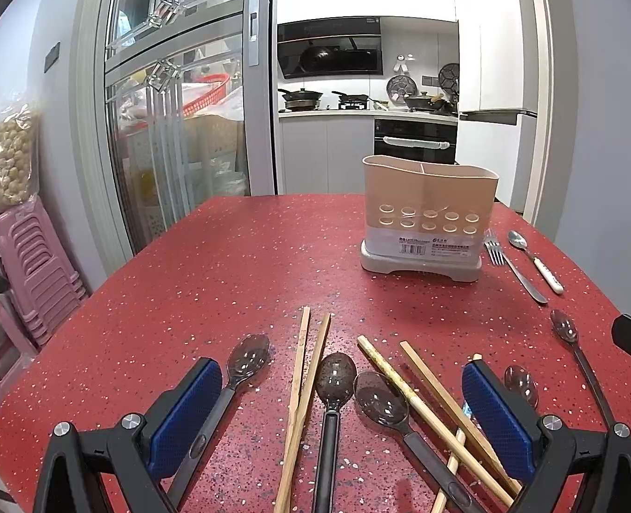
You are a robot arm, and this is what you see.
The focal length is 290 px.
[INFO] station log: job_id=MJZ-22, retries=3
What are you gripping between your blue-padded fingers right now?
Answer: Nothing; the gripper is open.
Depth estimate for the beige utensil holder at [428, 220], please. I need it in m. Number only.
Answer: 0.30
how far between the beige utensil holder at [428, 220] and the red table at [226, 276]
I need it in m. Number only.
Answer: 0.26
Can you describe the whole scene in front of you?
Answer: A red speckled table has chopsticks, several spoons and a fork scattered on it, with a beige and white utensil holder standing toward the back. Behind it are a glass-panelled sliding door and a white kitchen with pans on the counter. Pink plastic stools are stacked on the left.
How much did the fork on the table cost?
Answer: Can't tell from the photo.
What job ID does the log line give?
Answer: MJZ-22
